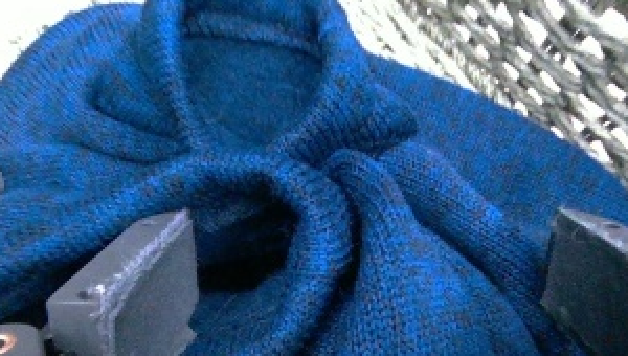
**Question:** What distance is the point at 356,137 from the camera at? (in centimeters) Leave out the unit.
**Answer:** 10

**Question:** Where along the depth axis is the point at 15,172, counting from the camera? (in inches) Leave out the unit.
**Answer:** 4

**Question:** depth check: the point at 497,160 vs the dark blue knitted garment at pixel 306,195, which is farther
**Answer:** point at 497,160

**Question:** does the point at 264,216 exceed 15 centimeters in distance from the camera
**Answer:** No

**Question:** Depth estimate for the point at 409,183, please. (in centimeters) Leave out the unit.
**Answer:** 9

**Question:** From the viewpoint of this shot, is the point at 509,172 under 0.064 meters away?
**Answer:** No

